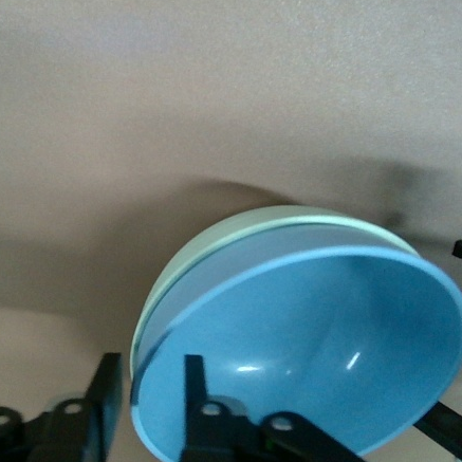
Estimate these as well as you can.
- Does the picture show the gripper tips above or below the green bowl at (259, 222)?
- The gripper tips appear below the green bowl at (259, 222) in the picture.
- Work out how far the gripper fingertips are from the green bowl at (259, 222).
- From the end effector fingertips to the green bowl at (259, 222) it is 8.1 centimeters.
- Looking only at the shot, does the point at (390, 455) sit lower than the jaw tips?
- Yes.
